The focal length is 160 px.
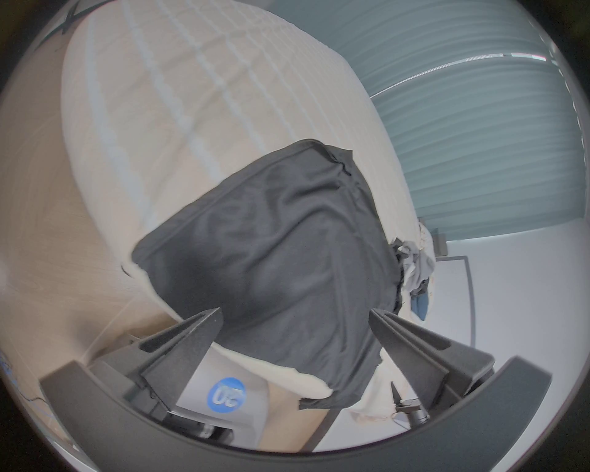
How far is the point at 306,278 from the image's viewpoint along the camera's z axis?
0.204m

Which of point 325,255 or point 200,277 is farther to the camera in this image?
point 325,255

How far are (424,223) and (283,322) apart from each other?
1972mm

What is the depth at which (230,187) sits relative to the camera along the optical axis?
0.147 m

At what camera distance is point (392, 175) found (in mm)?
690

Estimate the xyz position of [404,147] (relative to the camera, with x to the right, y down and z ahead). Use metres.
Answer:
(1.016, -0.818, 1.169)

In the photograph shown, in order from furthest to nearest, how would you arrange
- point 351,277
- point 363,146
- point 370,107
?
1. point 370,107
2. point 363,146
3. point 351,277

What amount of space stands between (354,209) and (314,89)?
30.9cm

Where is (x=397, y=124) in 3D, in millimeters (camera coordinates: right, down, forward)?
(925, -991, 1082)

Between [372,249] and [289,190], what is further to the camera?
[372,249]

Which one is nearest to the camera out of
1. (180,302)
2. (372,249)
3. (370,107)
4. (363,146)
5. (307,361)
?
(180,302)

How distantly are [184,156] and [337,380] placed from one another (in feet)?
1.316

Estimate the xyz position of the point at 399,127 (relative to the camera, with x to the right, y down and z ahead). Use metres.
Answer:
(0.947, -0.963, 1.090)

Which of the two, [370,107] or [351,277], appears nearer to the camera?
[351,277]

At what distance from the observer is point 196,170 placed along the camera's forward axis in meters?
0.131

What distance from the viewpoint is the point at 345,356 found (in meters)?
0.243

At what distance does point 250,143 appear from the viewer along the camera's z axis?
0.172 metres

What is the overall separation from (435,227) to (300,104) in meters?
1.952

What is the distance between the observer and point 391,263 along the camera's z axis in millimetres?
437

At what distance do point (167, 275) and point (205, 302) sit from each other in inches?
1.54

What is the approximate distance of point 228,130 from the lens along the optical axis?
154 millimetres

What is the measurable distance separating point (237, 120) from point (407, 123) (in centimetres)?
160.5

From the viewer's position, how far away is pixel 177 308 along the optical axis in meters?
0.108
